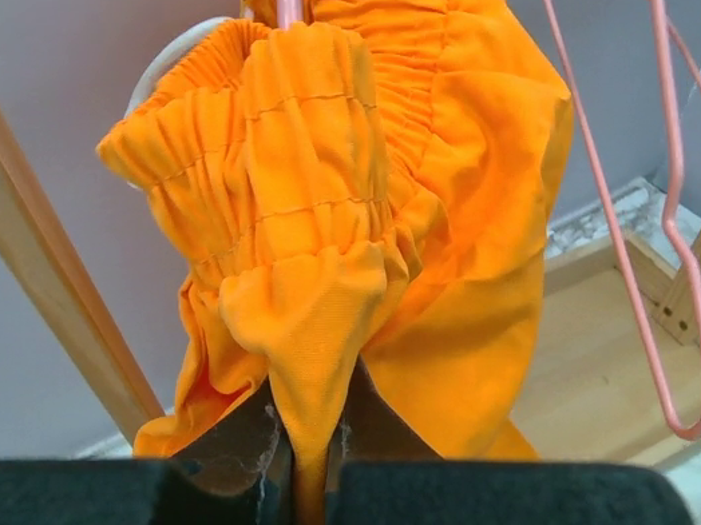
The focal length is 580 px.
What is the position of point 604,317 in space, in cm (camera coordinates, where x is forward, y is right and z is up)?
(64.9, 28.7, -6.2)

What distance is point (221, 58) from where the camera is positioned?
13.6 cm

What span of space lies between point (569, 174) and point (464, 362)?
63.4 cm

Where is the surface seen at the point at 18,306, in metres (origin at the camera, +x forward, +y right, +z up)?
(0.425, -0.246, -0.033)

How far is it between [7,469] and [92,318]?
223mm

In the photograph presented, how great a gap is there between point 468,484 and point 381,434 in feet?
0.181

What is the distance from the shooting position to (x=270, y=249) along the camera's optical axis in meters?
0.101

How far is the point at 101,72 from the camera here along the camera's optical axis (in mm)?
355

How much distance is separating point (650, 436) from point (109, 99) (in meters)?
0.548

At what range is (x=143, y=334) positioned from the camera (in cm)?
51.2

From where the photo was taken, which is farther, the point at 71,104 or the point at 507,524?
the point at 71,104

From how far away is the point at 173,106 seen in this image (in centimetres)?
11.9

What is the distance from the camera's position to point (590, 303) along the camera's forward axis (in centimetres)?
66.4

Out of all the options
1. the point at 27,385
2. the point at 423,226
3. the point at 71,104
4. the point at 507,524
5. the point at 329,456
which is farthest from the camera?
the point at 27,385

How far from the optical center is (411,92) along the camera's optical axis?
0.166 metres

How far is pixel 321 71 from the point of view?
0.106 metres

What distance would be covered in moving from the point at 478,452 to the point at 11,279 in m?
0.371

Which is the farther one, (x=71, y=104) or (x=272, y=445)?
(x=71, y=104)

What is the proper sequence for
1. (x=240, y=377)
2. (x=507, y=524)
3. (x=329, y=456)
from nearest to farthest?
(x=507, y=524) → (x=329, y=456) → (x=240, y=377)

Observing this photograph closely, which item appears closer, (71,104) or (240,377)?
(240,377)

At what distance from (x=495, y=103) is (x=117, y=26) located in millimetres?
274

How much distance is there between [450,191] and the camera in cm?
16.0

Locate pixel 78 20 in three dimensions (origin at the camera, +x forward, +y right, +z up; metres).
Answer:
(0.335, -0.156, 0.138)
